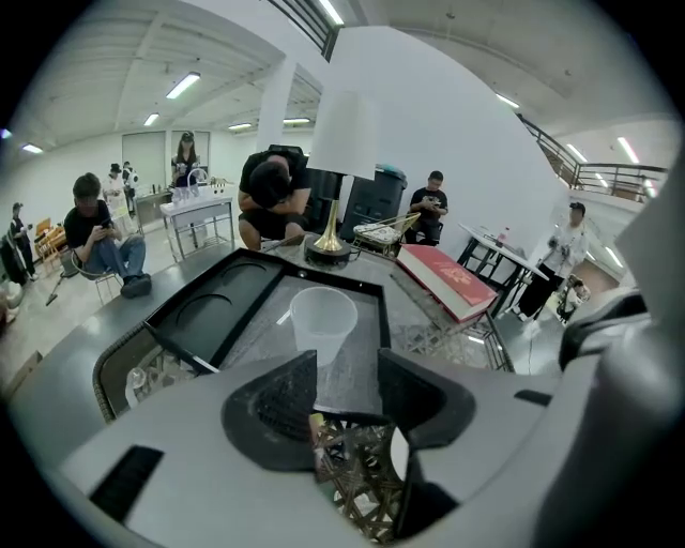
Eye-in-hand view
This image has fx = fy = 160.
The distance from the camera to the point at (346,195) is 2.21 m.
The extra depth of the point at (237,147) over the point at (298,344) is 3.44 m.
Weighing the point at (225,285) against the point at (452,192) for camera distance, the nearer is the point at (225,285).
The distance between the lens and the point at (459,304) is 0.30 m.
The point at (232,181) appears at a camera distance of 4.14 m.
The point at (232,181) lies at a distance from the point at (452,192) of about 5.84 m.
